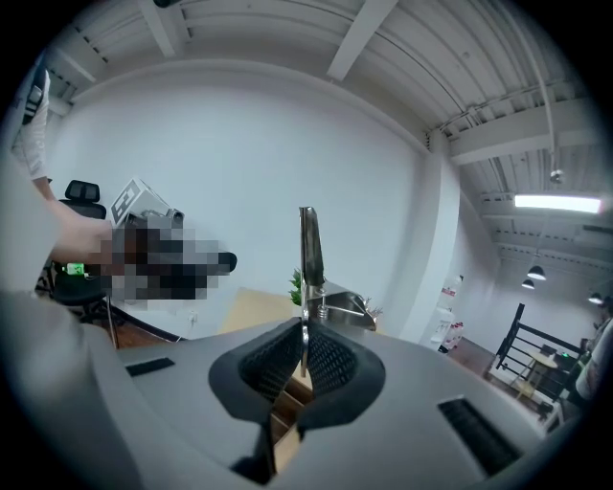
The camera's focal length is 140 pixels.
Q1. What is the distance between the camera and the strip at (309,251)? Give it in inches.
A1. 4 inches.

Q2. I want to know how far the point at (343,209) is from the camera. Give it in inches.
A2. 44 inches from the camera.

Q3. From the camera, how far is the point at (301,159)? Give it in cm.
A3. Close to 98 centimetres.

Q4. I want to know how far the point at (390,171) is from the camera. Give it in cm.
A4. 118 centimetres.

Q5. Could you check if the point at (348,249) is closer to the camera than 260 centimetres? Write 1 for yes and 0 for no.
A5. 1

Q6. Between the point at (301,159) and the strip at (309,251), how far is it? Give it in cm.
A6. About 109 centimetres, straight-line.

